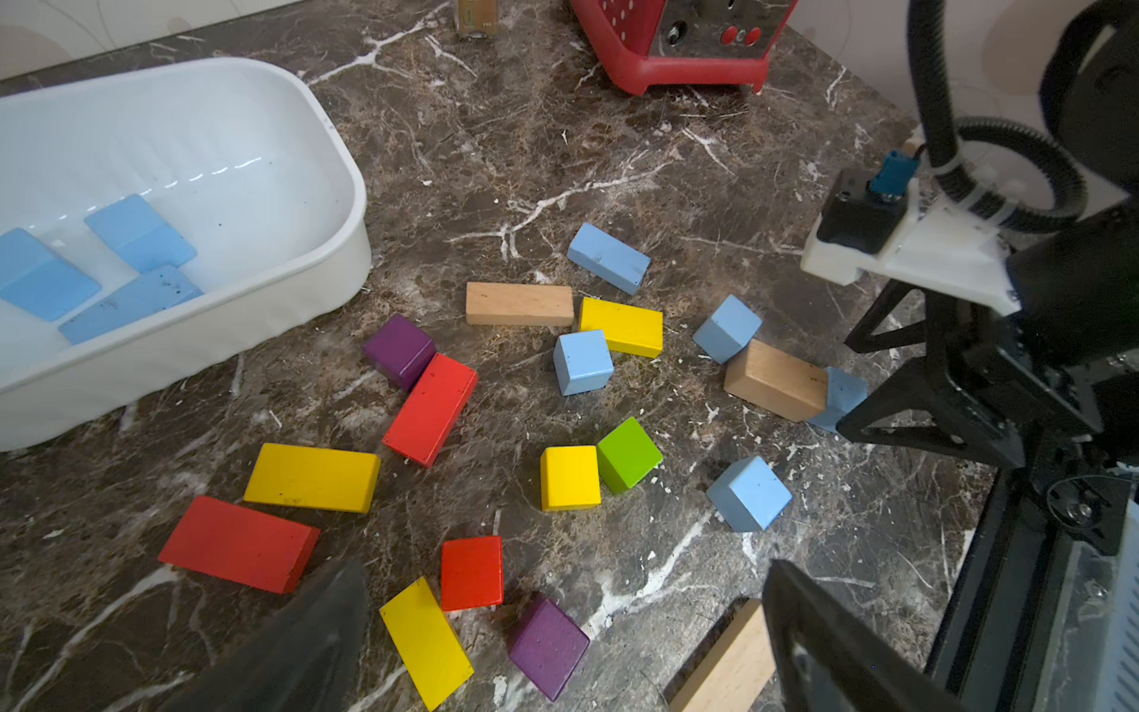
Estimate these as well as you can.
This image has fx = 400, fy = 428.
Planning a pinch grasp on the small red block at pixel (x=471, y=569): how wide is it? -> Roughly 0.030 metres.
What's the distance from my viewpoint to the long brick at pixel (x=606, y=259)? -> I'd estimate 0.306 metres.
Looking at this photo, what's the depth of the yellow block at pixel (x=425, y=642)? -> The depth is 0.195 metres.
